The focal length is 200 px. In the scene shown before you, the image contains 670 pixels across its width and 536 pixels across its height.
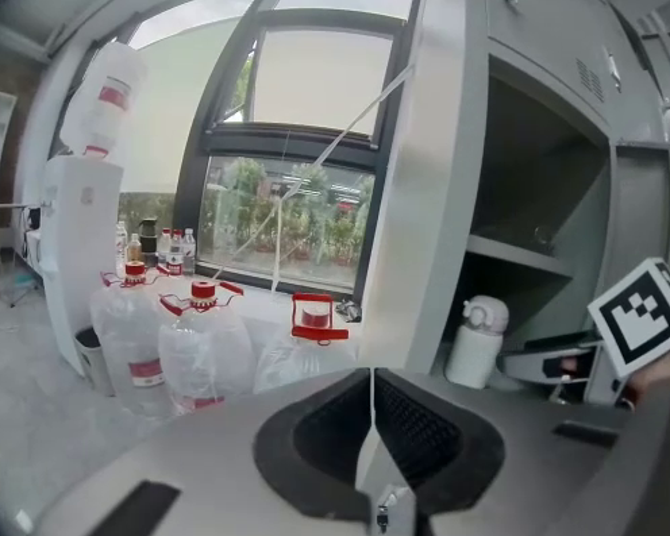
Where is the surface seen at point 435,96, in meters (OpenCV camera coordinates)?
(0.129, -0.240, 0.208)

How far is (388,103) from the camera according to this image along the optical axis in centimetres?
71.6

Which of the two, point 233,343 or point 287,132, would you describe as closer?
point 233,343

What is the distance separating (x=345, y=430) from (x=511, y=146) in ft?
1.750

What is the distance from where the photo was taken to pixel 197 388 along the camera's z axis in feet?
1.274

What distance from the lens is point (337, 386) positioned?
85mm

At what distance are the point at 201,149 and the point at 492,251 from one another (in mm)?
1196

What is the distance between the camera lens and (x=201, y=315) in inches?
17.24

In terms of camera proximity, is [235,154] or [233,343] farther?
[235,154]

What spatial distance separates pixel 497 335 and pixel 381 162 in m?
0.779

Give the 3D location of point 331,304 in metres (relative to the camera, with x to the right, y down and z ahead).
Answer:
(-0.010, 0.097, 0.539)

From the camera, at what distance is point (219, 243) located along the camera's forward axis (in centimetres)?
96.6

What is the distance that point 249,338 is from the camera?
18.88 inches

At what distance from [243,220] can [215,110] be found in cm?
58.2

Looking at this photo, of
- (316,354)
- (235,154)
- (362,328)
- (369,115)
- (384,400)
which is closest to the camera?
(384,400)

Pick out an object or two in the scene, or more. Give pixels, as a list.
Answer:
- window (292, 196)

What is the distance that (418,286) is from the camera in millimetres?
185

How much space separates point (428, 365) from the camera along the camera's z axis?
175mm
